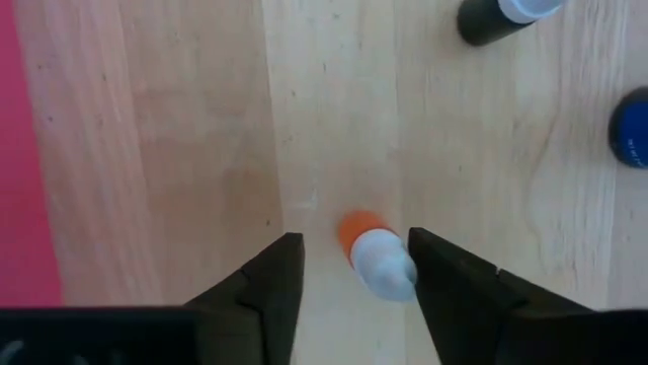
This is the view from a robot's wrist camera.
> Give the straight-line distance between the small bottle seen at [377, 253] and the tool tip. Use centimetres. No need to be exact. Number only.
2
